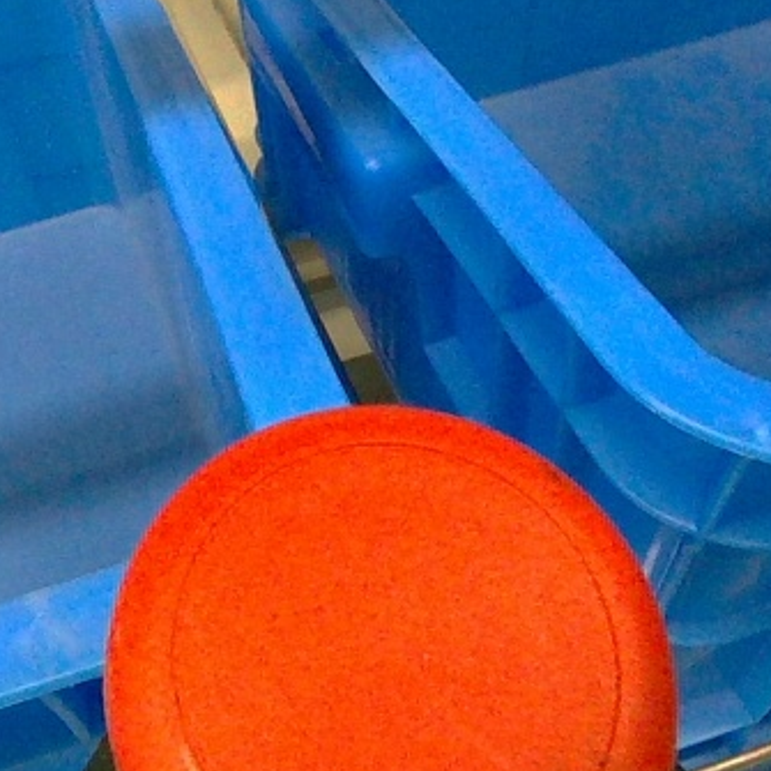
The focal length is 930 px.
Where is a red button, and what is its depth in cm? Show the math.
Position in the image: (394, 677)
Endpoints: (107, 675), (675, 675)
Apparent size = 675 − 107 = 568 px
Real size ≈ 3.9 cm
Distance from the camera = focal length × real size / apparent size = 930 × 3.9 / 568 = 6.4 cm
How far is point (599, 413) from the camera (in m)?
0.157
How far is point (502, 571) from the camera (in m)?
0.064
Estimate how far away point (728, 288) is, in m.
0.370
